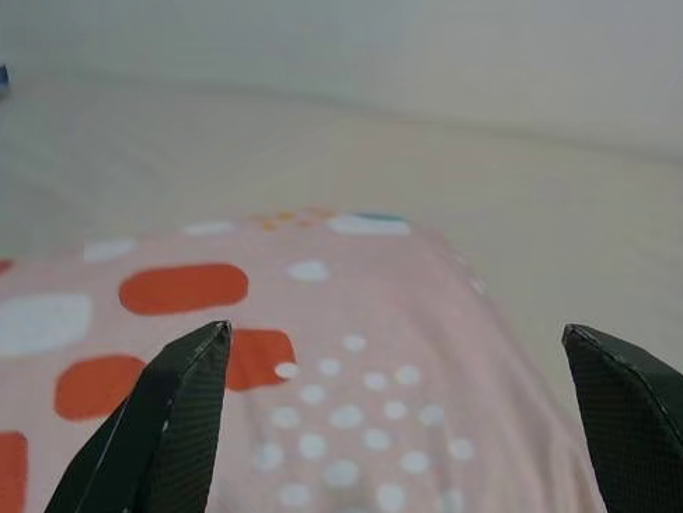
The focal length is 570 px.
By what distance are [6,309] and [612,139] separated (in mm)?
797

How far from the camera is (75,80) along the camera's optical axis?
2.837 feet

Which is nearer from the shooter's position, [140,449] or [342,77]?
[140,449]

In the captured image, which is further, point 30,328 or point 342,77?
point 342,77

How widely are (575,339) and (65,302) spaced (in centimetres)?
30.1

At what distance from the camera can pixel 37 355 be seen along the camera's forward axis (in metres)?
0.300

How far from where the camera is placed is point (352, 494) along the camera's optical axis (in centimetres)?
26.6

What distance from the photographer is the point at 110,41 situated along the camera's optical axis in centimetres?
83.9

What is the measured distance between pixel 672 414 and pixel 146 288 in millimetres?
310

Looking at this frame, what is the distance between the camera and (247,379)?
0.300 meters

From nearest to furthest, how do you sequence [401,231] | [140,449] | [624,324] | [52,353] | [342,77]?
[140,449] → [52,353] → [401,231] → [624,324] → [342,77]

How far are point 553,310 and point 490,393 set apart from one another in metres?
0.303

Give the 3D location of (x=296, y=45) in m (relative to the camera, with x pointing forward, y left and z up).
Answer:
(0.803, 0.062, 0.296)

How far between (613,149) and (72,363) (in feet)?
2.602

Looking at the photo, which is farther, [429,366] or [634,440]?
[429,366]

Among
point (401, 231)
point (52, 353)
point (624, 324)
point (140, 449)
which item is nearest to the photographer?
point (140, 449)

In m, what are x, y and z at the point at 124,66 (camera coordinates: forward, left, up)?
(0.859, 0.324, 0.284)

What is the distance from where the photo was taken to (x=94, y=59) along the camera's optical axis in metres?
0.859

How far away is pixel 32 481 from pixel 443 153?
25.53 inches

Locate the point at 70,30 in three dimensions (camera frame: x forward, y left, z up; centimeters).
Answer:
(83.7, 39.3, 32.9)

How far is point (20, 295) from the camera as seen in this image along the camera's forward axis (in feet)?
1.103

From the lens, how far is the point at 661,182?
0.801 metres

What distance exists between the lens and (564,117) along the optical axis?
81.0cm
